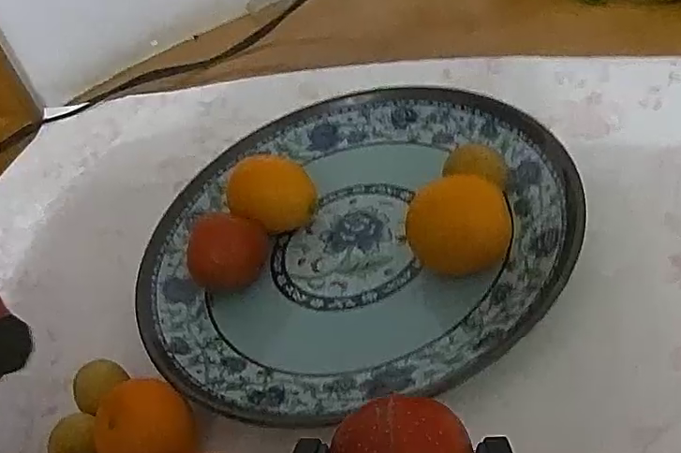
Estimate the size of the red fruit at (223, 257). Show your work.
Physical size ≈ 2.9 cm
Opposite edges: (214, 292), (236, 216)
Size in pixels = √((236 - 214)² + (292 - 216)²) = 79 px
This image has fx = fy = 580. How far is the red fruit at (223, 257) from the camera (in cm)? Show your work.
Depth = focal length × physical size / size in pixels = 580 × 2.9 / 79 = 21.3 cm
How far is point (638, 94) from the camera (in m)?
0.254
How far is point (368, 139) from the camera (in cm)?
26.3
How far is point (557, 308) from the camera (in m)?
0.189
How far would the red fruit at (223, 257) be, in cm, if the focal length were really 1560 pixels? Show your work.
Depth = focal length × physical size / size in pixels = 1560 × 2.9 / 79 = 57.3 cm
